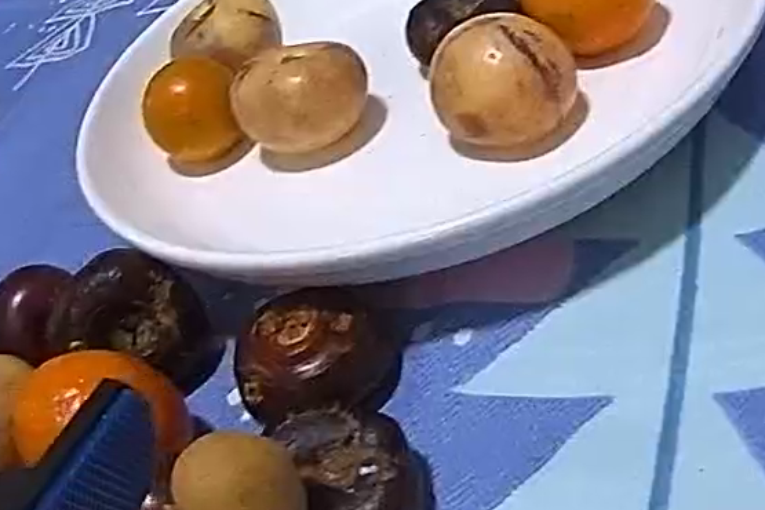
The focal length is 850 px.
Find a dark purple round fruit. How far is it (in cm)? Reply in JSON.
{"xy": [127, 301], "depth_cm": 21.8}
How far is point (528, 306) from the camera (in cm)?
22.1
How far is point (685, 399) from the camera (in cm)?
18.5
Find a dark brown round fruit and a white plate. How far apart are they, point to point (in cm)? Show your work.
Dark brown round fruit: at (312, 350), depth ≈ 20.1 cm
White plate: at (411, 170), depth ≈ 26.8 cm
Gap in the image plane ≈ 4.7 cm
Depth gap = 26.8 - 20.1 = 6.7 cm
Distance = sqrt(gap in the image plane^2 + depth gap^2) = sqrt(4.7^2 + 6.7^2) = 8.2 cm
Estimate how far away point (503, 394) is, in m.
0.202
